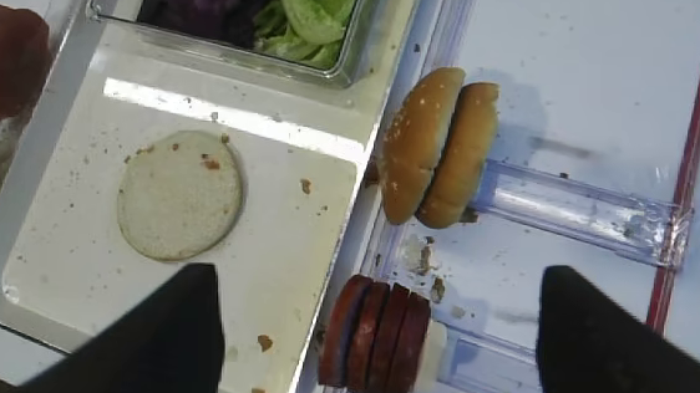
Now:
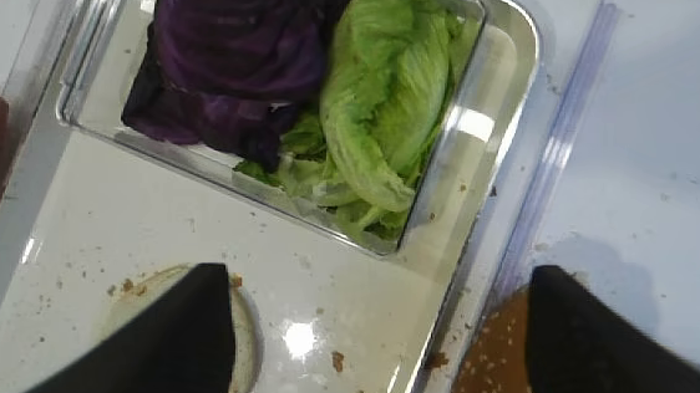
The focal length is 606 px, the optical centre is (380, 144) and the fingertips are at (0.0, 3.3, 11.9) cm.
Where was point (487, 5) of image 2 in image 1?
out of view
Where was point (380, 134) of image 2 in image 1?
[325, 3]
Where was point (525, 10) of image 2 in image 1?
out of view
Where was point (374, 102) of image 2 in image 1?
out of view
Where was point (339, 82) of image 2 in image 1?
out of view
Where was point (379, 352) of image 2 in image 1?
[337, 175]
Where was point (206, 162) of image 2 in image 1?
[199, 41]
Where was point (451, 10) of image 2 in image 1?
out of view
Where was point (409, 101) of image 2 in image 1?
out of view
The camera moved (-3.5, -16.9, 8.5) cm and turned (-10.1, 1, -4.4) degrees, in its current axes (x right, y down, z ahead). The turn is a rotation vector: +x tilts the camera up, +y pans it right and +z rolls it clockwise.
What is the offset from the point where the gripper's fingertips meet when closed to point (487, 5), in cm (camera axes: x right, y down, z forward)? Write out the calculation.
Match in image 1: out of view, so can't triangulate
Depth by eye ≈ 32.2 cm
Right of the camera = (x - centre x) * depth / focal length = (487 - 380) * 32.2 / 606 = 5.7 cm
Down from the camera = (y - centre y) * depth / focal length = (5 - 144) * 32.2 / 606 = -7.4 cm
From the fingertips = (right, down, depth) - fingertips = (5.7, -7.4, 32.2) - (0.0, 3.3, 11.9) = (5.7, -10.7, 20.3) cm
If I closed now, would that point be between the fingertips? no
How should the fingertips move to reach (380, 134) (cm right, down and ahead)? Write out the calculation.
Match in image 1: (325, 3)
Lens distortion: small
With the camera's turn undone = (325, 3) rotated by (10.1, -1, 4.4) degrees = (327, -121)
Shift in y = -121 - 134 = -255 px
Pixels from centre = -121 - 144 = -265 px
Depth = (focal length * move down - pixels from centre * move ahead) / shift = (606 * (-16.9) - (-265) * 8.5) / (-255) = (-10241.4 - (-2252.5)) / (-255) = -7988.9 / (-255) = 31.3 cm
Right of the camera = (x - centre x) * depth / focal length = (380 - 380) * 31.3 / 606 = 0.0 cm
Down from the camera = (y - centre y) * depth / focal length = (134 - 144) * 31.3 / 606 = -0.5 cm
From the fingertips = (right, down, depth) - fingertips = (0.0, -0.5, 31.3) - (0.0, 3.3, 11.9) = (0.0, -3.8, 19.4) cm
If I closed now, would that point be between the fingertips? no
